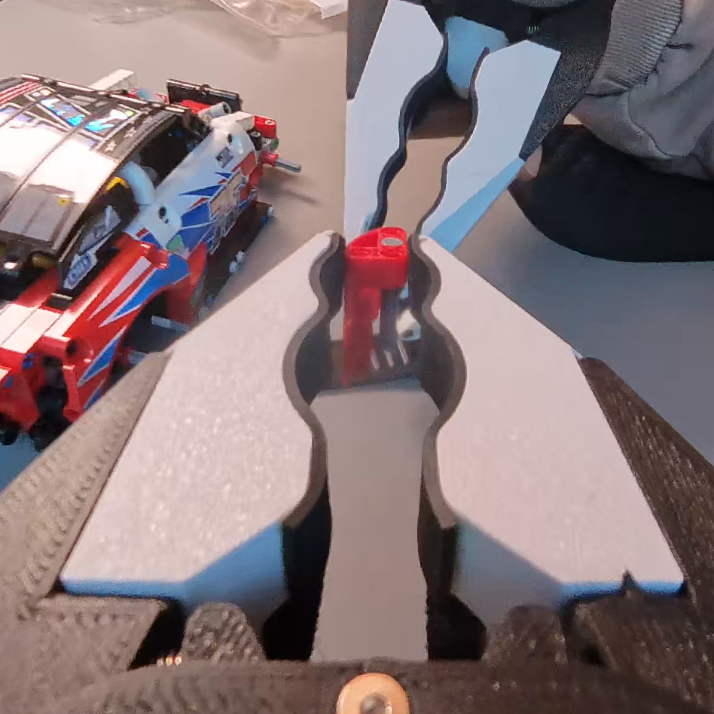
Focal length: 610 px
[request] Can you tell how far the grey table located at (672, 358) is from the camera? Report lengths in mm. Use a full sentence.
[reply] The distance between the lens and the grey table located at (672, 358) is 271 mm.
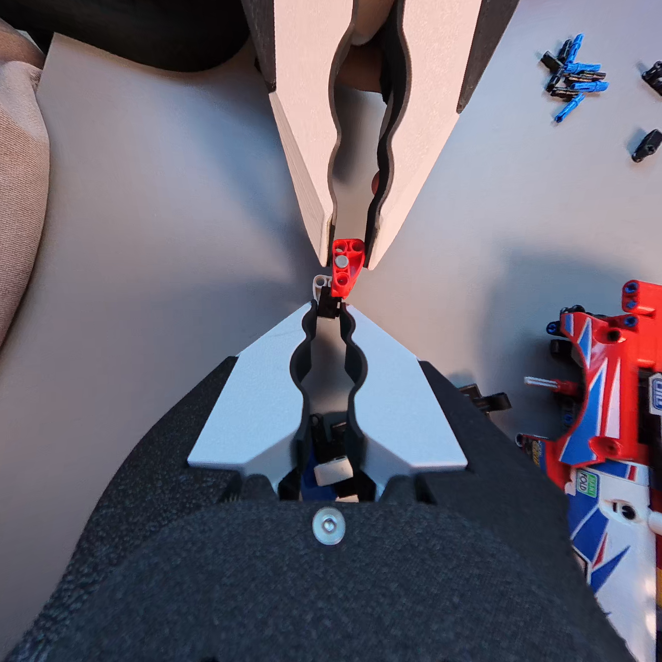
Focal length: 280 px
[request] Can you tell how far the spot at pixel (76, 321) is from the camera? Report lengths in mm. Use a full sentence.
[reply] The distance between the lens and the spot at pixel (76, 321) is 151 mm.
